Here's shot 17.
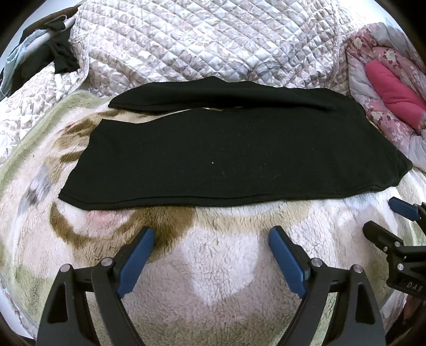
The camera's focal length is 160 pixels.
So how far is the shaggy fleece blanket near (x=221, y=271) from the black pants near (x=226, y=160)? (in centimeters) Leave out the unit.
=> 10.3
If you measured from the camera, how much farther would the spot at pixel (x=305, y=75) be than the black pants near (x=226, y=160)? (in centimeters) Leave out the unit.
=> 19.1
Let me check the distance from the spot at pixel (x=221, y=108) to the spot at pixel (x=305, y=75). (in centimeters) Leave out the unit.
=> 34.3
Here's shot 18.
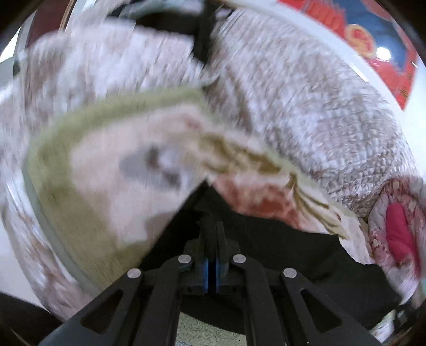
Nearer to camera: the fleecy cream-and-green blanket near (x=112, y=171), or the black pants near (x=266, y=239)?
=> fleecy cream-and-green blanket
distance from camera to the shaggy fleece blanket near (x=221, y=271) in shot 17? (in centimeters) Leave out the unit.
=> 9.6
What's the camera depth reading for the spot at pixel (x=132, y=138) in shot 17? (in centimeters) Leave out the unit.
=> 19.5
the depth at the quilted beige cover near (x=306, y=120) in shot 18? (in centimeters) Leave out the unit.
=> 43.7
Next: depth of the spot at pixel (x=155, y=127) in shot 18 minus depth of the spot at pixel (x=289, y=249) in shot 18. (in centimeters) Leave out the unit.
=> 5.4
